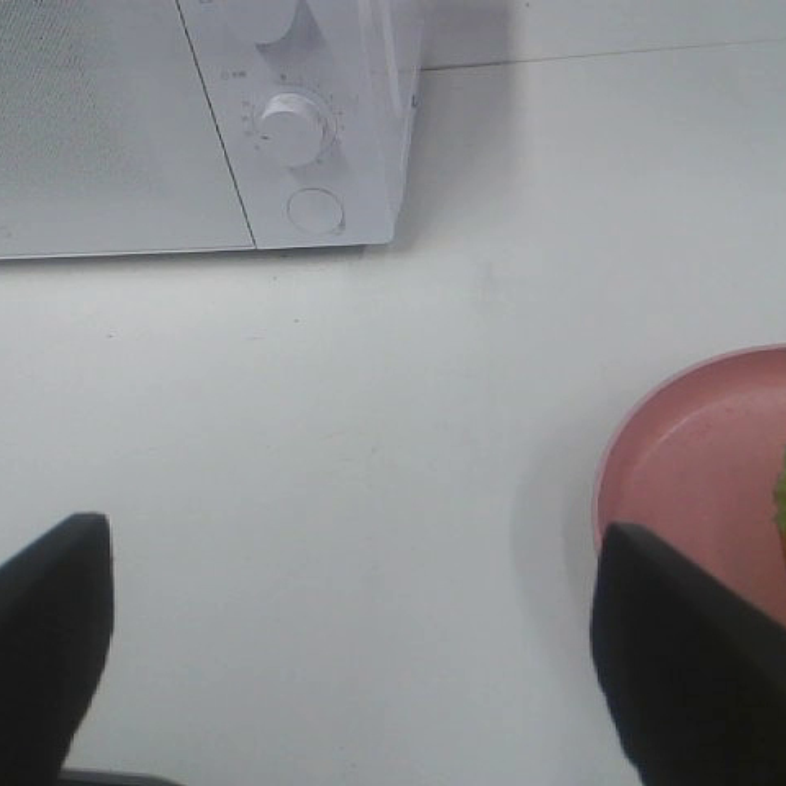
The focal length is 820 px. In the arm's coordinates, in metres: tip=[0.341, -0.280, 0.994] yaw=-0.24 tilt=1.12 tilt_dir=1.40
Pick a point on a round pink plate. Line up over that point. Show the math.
Round pink plate: pixel (695, 477)
Spot straight below the gripper: below the image
Offset right in the image ≈ 0.129 m
Offset up in the image ≈ 0.160 m
Image right, in the arm's axes = (cos(yaw), sin(yaw)) = (cos(-0.24), sin(-0.24)) = (0.971, -0.238)
Image up, in the arm's axes = (-sin(yaw), cos(yaw)) = (0.238, 0.971)
Move = offset right × image right + offset up × image up = 0.129 × (0.971, -0.238) + 0.160 × (0.238, 0.971) = (0.163, 0.125) m
New position = tip + move = (0.341, -0.280) + (0.163, 0.125) = (0.504, -0.155) m
Length of the move = √(0.163² + 0.125²) = 0.205 m
Lined up before moving (within 0.02 m)? 0.205 ≥ 0.02, so no
